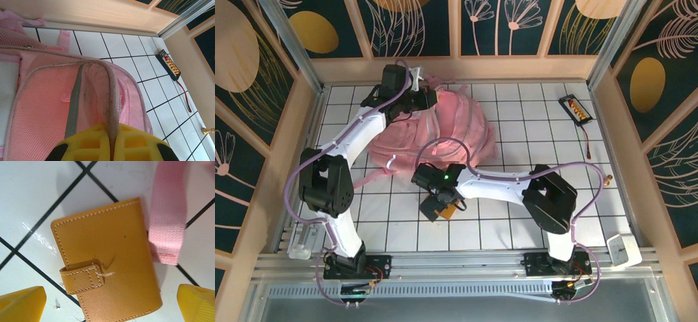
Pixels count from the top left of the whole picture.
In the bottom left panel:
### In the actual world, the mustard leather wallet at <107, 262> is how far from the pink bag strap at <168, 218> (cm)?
6.9 cm.

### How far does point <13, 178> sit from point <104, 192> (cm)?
7.8 cm.

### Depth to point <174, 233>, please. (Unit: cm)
12.3 cm.

